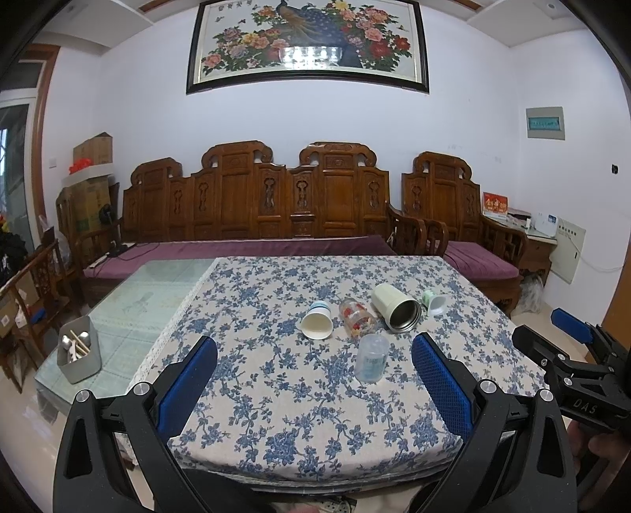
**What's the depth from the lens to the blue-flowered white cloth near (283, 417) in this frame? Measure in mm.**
Around 347 mm.

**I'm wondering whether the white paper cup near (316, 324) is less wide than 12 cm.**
Yes.

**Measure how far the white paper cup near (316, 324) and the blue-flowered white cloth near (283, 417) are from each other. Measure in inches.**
~9.0 in

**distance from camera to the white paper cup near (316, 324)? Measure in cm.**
Depth: 53.0 cm.

